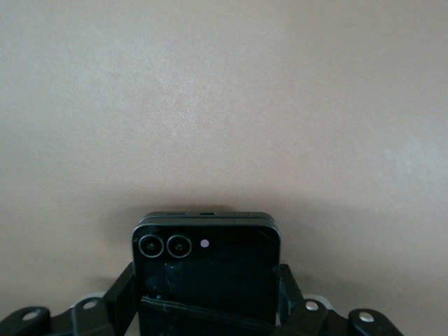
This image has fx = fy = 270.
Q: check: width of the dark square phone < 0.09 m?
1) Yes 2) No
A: 1)
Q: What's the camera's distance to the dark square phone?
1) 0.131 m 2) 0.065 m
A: 1)
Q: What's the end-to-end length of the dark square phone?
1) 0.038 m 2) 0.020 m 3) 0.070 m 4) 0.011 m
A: 3)
